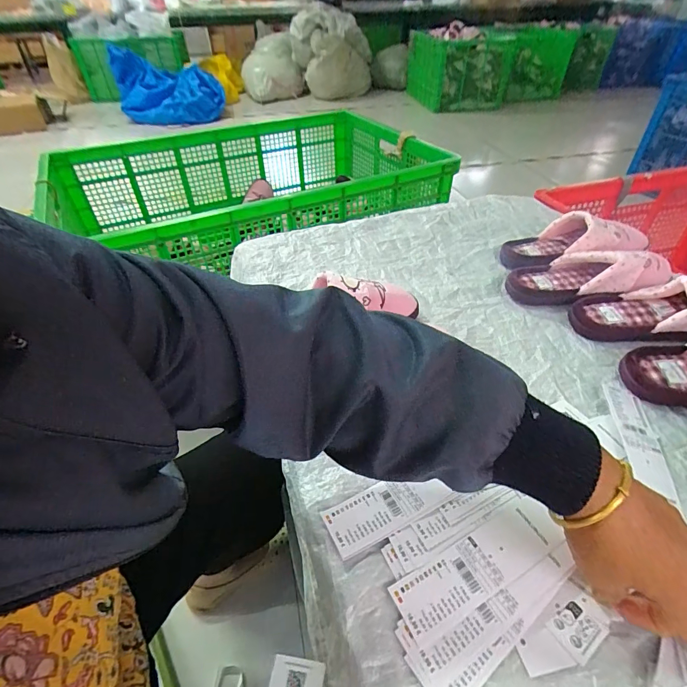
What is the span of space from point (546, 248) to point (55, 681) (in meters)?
0.749

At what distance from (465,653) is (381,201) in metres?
0.976

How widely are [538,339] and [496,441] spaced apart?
0.345 meters

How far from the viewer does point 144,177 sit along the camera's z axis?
1185 millimetres

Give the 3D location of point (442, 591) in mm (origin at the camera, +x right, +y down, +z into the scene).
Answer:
(78, 196, 309)

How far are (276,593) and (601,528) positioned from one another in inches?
27.58

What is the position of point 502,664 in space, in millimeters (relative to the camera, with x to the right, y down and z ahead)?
(113, 229, 278)

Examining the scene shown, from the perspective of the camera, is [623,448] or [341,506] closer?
[341,506]

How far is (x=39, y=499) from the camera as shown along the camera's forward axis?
0.553ft

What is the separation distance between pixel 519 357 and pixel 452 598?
30.9 centimetres

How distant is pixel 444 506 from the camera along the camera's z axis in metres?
0.360

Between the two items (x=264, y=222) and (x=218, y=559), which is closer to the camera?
(x=218, y=559)

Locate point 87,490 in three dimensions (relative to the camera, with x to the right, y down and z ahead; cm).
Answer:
(-12.7, 7.3, 19.3)

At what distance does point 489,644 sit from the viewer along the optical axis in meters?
0.286

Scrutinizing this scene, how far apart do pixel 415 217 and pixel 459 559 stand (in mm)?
640

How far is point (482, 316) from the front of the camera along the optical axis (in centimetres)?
57.1

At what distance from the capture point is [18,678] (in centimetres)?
17.6

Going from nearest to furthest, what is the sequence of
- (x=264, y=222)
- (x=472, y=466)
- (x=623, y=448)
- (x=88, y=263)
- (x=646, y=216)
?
(x=88, y=263) < (x=472, y=466) < (x=623, y=448) < (x=264, y=222) < (x=646, y=216)

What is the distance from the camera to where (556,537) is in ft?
1.112

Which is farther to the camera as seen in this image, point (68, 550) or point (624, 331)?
point (624, 331)

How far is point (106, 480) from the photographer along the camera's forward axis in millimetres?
205

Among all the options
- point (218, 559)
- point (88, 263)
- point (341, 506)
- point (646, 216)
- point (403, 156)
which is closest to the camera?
point (88, 263)

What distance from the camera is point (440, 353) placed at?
0.252m
